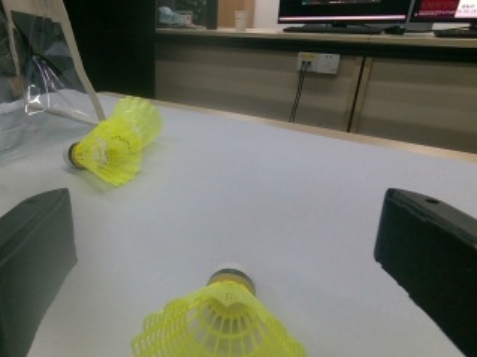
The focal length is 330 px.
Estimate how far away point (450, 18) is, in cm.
134.0
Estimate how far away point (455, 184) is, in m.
0.313
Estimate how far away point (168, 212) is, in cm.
27.0
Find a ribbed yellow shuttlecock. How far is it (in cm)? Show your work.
Position in the image: (135, 109)
Edges: (120, 100), (157, 133)
Span in the image = sqrt((157 - 120)**2 + (133 - 100)**2) = 50 px
Physical span ~ 5.7 cm
Depth = focal length * physical span / span in the image = 330 * 5.7 / 50 = 37.6 cm
